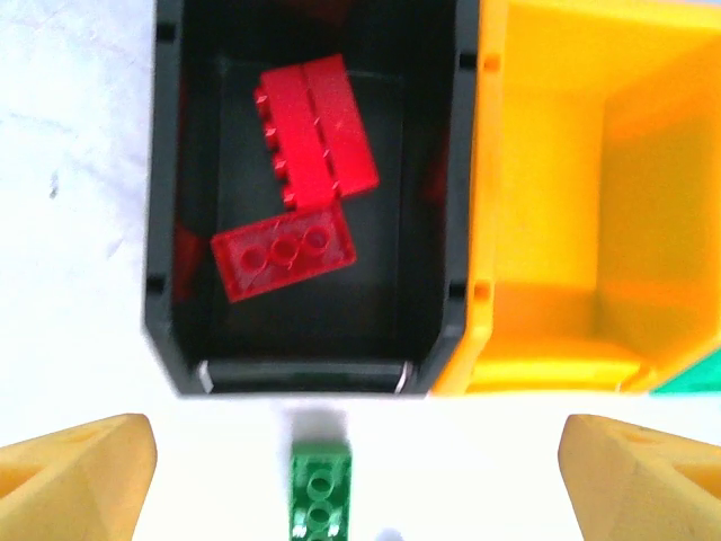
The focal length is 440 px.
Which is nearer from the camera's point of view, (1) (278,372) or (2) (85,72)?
(1) (278,372)

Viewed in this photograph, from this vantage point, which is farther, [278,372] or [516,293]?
[516,293]

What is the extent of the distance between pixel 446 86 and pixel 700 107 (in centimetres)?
12.2

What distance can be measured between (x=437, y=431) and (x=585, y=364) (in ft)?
0.293

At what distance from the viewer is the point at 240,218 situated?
0.234m

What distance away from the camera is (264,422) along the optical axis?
9.54 inches

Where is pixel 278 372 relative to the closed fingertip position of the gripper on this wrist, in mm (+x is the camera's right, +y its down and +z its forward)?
(-34, 10, 105)

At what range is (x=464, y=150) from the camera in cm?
17.0

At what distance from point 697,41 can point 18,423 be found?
374 mm

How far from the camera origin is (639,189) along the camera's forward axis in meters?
0.232

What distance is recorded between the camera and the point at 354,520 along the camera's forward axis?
251 millimetres

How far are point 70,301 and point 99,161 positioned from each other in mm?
74

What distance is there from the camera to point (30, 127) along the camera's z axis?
22.2 cm

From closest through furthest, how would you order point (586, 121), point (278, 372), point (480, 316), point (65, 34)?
1. point (480, 316)
2. point (278, 372)
3. point (65, 34)
4. point (586, 121)

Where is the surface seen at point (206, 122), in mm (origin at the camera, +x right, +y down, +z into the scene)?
(-68, -69, 202)

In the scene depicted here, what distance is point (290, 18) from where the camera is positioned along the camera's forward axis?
0.192 metres

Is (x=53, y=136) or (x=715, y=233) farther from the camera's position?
(x=53, y=136)

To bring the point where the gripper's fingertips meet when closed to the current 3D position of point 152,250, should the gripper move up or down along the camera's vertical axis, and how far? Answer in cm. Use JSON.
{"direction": "up", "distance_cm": 4.3}

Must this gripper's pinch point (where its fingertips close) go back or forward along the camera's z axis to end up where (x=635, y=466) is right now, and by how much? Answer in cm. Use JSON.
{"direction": "back", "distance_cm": 2.3}

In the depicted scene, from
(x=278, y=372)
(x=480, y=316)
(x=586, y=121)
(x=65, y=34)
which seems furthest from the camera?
(x=586, y=121)

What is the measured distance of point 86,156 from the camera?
0.741ft

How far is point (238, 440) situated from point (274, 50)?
0.205 metres

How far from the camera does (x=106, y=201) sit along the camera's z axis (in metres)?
0.228

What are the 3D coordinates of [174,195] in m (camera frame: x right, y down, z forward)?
(-0.065, -0.027, 0.158)

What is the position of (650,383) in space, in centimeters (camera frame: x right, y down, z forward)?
(15.1, 5.7, 22.3)

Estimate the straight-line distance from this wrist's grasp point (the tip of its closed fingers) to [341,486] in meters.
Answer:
0.157

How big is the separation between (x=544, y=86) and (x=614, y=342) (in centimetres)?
14.7
